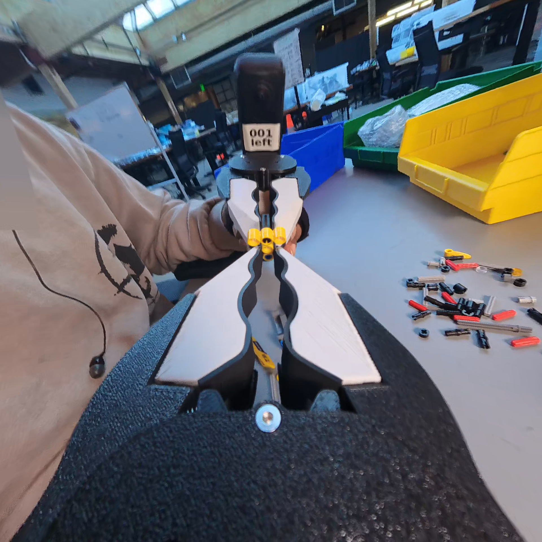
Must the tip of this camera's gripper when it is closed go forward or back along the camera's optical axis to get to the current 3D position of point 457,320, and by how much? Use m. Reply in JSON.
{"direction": "forward", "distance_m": 0.039}

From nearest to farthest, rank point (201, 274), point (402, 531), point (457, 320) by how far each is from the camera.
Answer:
point (402, 531) < point (457, 320) < point (201, 274)

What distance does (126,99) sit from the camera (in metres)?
2.467

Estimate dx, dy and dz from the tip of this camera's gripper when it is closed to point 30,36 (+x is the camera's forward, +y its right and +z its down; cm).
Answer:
(364.7, -401.2, -389.8)

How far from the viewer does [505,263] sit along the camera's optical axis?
224 mm

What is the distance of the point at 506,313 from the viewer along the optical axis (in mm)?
183

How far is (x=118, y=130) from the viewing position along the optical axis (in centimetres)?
264.3

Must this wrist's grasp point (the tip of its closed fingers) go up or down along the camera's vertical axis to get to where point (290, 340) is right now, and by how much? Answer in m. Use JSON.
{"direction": "down", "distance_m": 0.037}

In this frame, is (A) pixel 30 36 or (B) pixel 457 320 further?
(A) pixel 30 36

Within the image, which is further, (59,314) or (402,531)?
(59,314)

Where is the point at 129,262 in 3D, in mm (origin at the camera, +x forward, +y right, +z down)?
(324, -201, -13)

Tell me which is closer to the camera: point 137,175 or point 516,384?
point 516,384

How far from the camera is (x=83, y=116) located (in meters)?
2.602

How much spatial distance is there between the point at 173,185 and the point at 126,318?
3.986 m

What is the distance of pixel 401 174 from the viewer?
18.25 inches

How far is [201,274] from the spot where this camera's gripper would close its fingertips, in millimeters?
261

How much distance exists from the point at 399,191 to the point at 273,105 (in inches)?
11.85

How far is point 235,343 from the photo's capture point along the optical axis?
0.074 m

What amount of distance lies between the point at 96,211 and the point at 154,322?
16.8 cm

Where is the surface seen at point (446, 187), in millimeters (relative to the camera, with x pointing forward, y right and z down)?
(297, 229, -109)

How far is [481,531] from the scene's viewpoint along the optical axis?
3.8 cm

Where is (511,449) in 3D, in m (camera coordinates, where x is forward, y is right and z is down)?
(0.128, 0.136, 0.101)

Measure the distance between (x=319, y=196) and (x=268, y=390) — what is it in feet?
1.388

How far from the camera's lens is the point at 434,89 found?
22.62 inches

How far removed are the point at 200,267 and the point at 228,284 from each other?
0.306 m

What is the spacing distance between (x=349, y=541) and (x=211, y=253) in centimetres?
36.2

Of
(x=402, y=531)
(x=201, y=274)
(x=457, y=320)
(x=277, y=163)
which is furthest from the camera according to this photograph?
(x=201, y=274)
